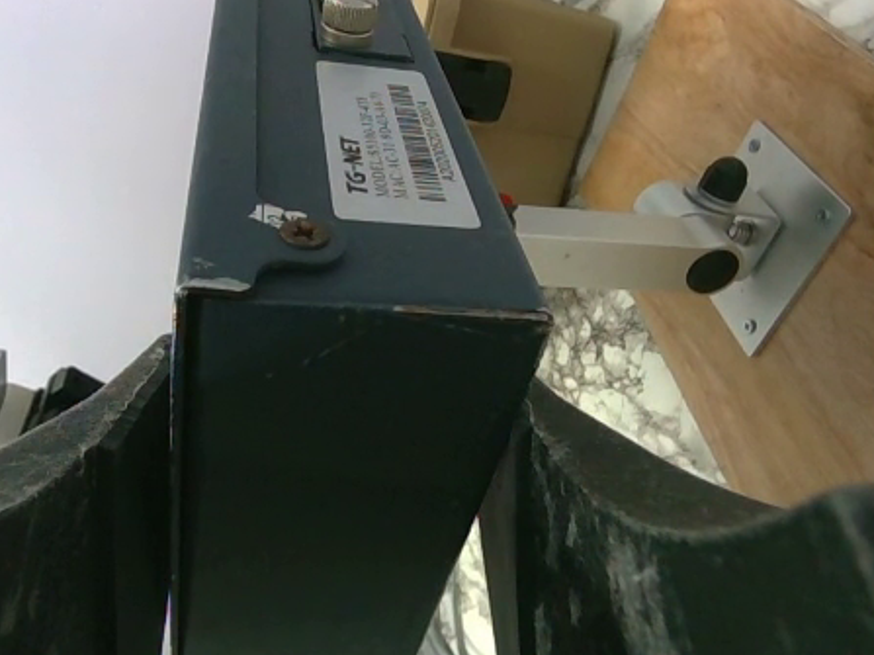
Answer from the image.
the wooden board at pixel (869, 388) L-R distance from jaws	234 millimetres to the right
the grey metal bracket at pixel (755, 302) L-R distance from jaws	221 millimetres to the right
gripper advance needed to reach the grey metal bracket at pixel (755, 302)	170 millimetres
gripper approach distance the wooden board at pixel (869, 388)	93 millimetres
